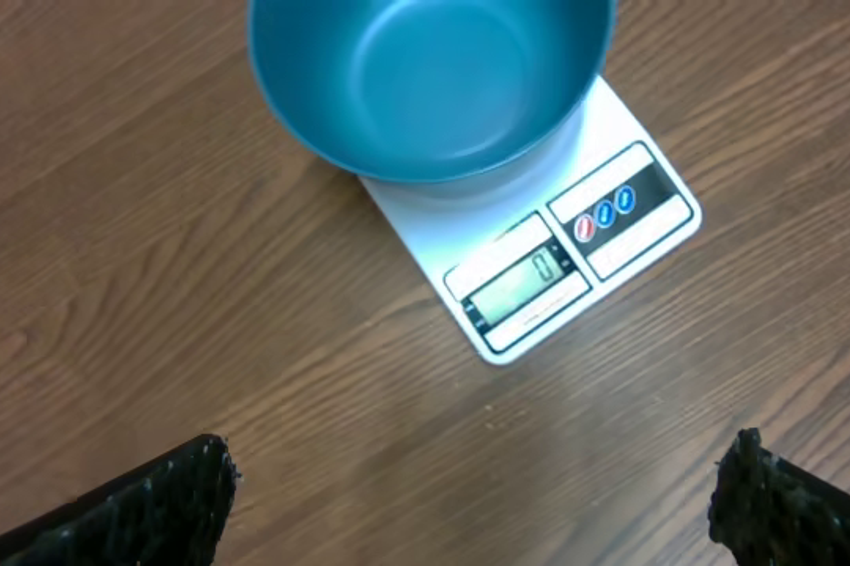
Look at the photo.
What forward distance along the approach axis separates the fingertips from the blue bowl at <419, 87>? Tell me briefly.
Roughly 23.8 centimetres ahead of the tips.
How much more must the gripper move forward for its fingers to be level with the scale at <534, 235>? Tell me briefly.
Something like 20.3 centimetres.
So if I just push forward from here, do I pass within 3 centimetres of the blue bowl at <419, 87>?
Nope.
In which lateral direction, left or right, does the scale at <534, 235> sit relative to the gripper? Tell me briefly.
It's right for the scale at <534, 235>.
